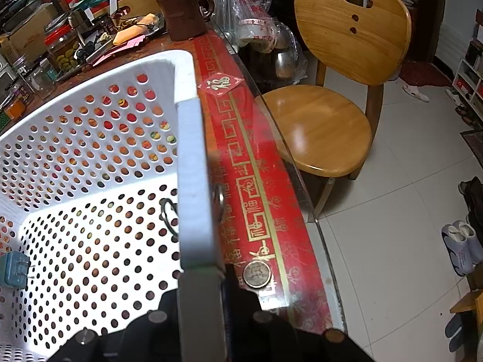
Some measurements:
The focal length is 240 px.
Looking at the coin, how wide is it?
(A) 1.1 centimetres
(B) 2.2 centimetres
(B)
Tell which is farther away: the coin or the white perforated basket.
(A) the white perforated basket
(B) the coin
(A)
